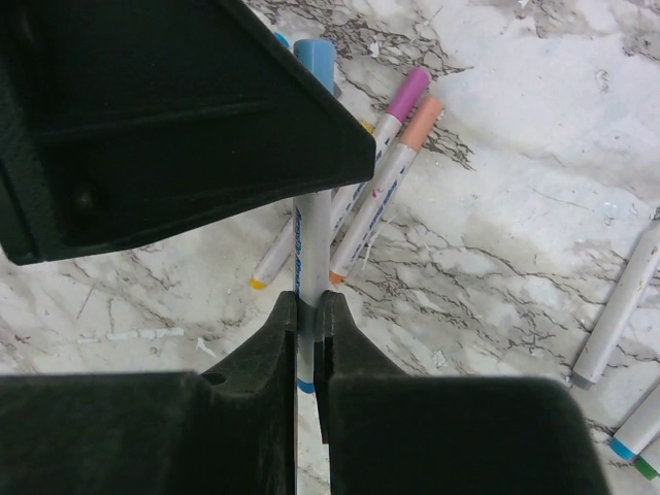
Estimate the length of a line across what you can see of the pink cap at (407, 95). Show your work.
Real span ≈ 3.2 cm
Edge pixels: (394, 117), (424, 69)
Span in the image = √((424 − 394)² + (117 − 69)²) = 57 px
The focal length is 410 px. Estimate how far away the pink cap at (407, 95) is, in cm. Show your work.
Distance from the camera = focal length × real span ÷ span in the image = 410 × 3.2 ÷ 57 = 23.0 cm
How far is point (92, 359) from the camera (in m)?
0.300
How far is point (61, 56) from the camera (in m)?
0.074
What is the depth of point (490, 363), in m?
0.242
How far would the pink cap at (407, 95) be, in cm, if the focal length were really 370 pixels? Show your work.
Distance from the camera = focal length × real span ÷ span in the image = 370 × 3.2 ÷ 57 = 20.8 cm
